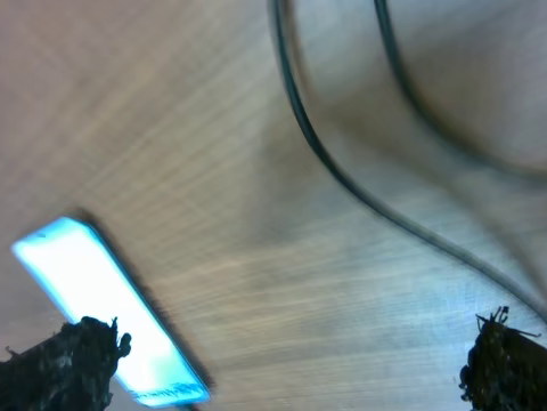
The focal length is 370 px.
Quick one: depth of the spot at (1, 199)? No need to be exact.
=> About 26 cm
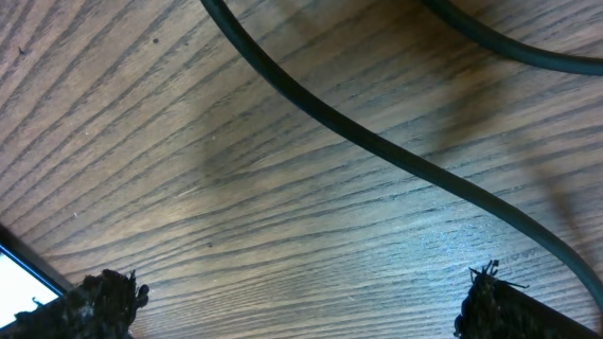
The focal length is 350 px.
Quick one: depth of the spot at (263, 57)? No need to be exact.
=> About 11 cm
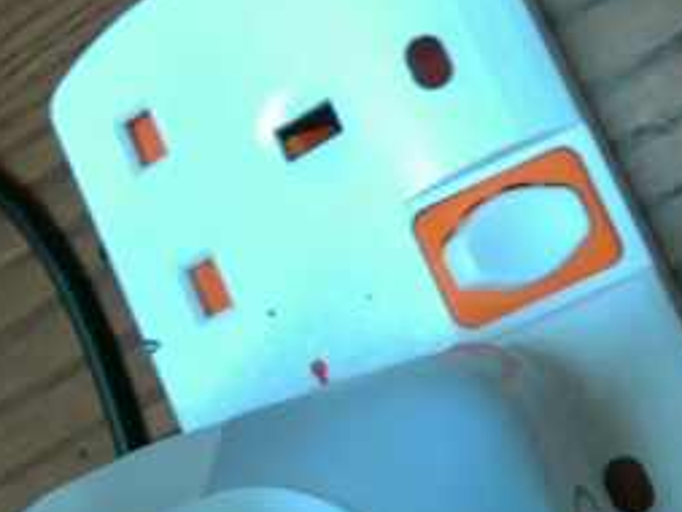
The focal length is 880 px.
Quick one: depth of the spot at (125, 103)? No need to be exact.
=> About 12 cm
